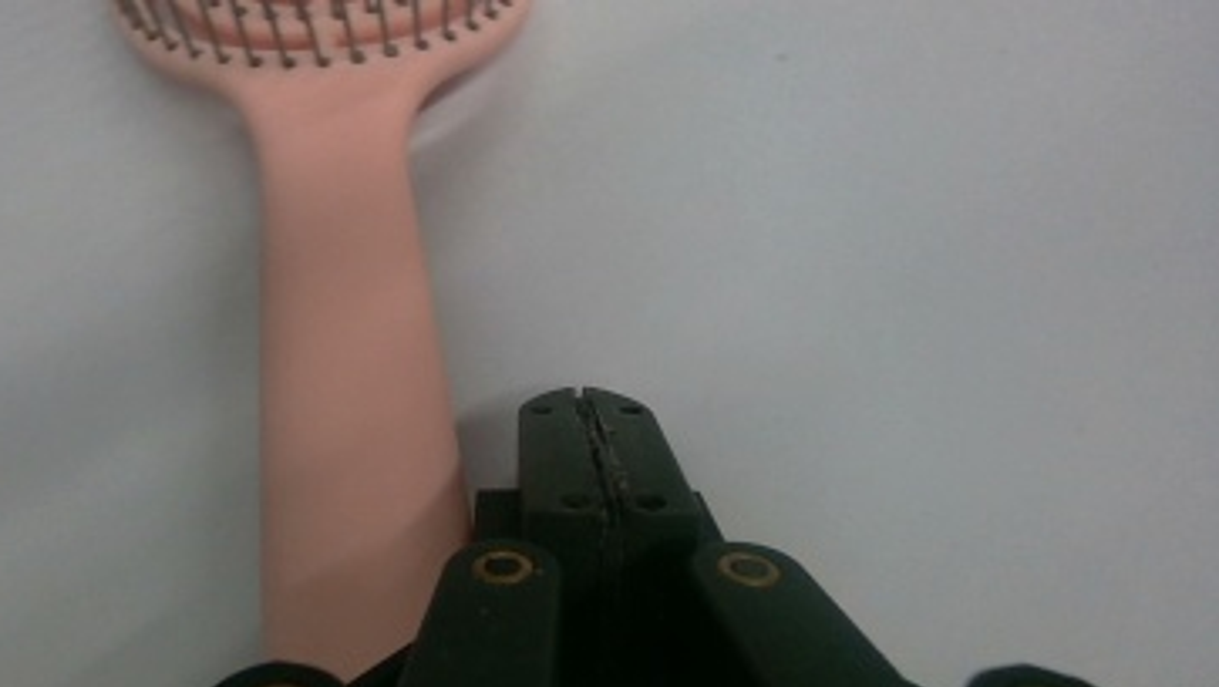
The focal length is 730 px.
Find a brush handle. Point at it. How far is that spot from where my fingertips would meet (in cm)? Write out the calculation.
Where the fingertips would meet: at (577, 453), depth ≈ 11.4 cm
Brush handle: at (365, 493), depth ≈ 8.9 cm
Ahead = object depth - fingertip depth = 8.9 - 11.4 = -2.5 cm
Right of the fingertips ≈ -2.8 cm
Down from the fingertips ≈ 0.3 cm
Total distance = √(ahead² + right² + down²) = √((-2.5)² + (-2.8)² + 0.3²) = 3.8 cm
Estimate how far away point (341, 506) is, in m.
0.089
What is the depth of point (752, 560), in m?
0.073
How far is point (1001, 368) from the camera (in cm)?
12.8
